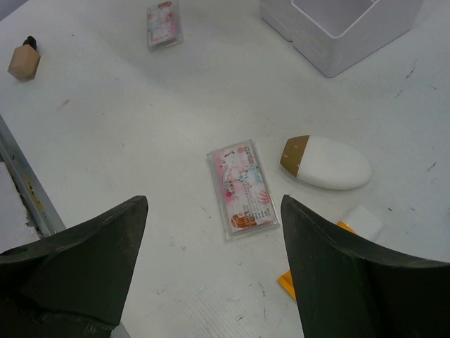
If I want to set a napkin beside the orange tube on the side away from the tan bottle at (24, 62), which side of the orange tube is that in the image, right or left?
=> Right
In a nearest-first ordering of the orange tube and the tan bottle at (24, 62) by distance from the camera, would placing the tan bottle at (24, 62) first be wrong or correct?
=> Wrong
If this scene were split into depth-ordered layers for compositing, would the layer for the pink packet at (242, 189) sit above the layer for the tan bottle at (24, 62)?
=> Yes
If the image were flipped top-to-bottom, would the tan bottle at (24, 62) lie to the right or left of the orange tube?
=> Left
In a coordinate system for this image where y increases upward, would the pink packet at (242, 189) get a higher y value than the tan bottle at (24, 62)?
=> No
